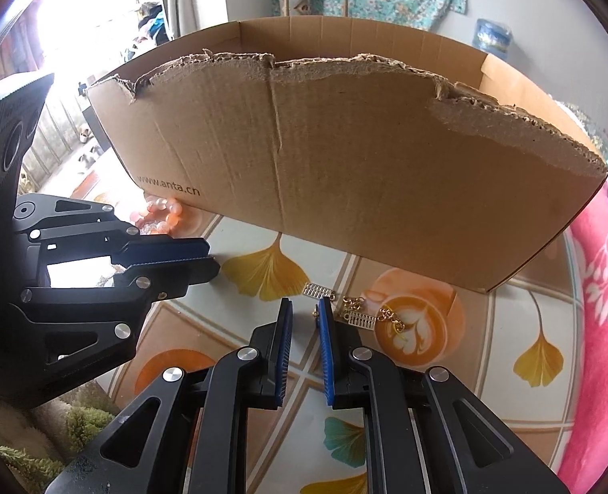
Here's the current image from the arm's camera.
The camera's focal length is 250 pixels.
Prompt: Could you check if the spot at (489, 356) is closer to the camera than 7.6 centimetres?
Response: No

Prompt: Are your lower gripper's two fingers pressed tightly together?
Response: No, there is a gap between the two fingers.

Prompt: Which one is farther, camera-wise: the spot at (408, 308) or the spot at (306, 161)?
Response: the spot at (408, 308)

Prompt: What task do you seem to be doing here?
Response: You seem to be picking up a small gold-coloured chain, perhaps to put it in the box.

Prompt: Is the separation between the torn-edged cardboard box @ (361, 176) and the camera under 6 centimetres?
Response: No

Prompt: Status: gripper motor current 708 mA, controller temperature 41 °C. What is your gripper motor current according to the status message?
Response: 708 mA

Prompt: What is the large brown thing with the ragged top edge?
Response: It is an open cardboard box.

